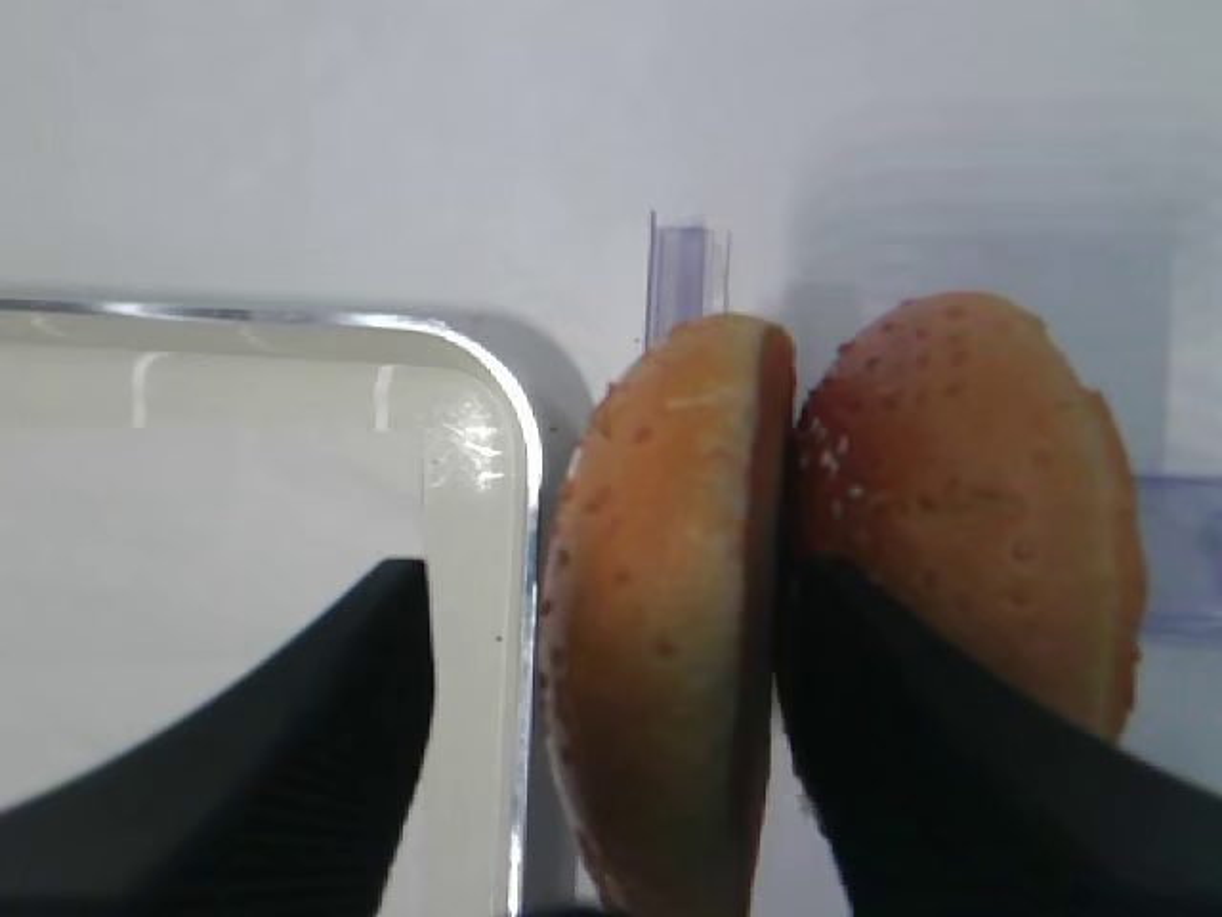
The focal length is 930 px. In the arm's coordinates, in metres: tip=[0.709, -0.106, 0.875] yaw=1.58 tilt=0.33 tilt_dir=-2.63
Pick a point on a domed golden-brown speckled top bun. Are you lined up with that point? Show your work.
Domed golden-brown speckled top bun: pixel (655, 673)
Where the gripper would land: (613, 619)
Gap right in the picture ≈ 0.009 m
Gap up in the picture ≈ 0.002 m
Picture right, in the arm's axes = (cos(yaw), sin(yaw)) = (cos(1.58), sin(1.58)) = (-0.009, 1.000)
Picture up, in the arm's axes = (-sin(yaw), cos(yaw)) = (-1.000, -0.009)
Move = gap right × picture right + gap up × picture up = 0.009 × (-0.009, 1.000) + 0.002 × (-1.000, -0.009) = (-0.002, 0.009) m
New position = tip + move = (0.709, -0.106) + (-0.002, 0.009) = (0.707, -0.097) m
Length of the move = √((-0.002)² + 0.009²) = 0.009 m
Lined up (within 0.02 m)? 0.009 < 0.02, so yes
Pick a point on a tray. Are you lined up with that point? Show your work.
Tray: pixel (214, 467)
Where the gripper would land: (613, 619)
Gap right in the picture ≈ -0.108 m
Gap up in the picture ≈ 0.006 m
Picture right, in the arm's axes = (cos(yaw), sin(yaw)) = (cos(1.58), sin(1.58)) = (-0.009, 1.000)
Picture up, in the arm's axes = (-sin(yaw), cos(yaw)) = (-1.000, -0.009)
Move = gap right × picture right + gap up × picture up = -0.108 × (-0.009, 1.000) + 0.006 × (-1.000, -0.009) = (-0.005, -0.108) m
New position = tip + move = (0.709, -0.106) + (-0.005, -0.108) = (0.704, -0.214) m
Length of the move = √((-0.005)² + (-0.108)²) = 0.108 m
Lined up (within 0.02 m)? 0.108 ≥ 0.02, so no
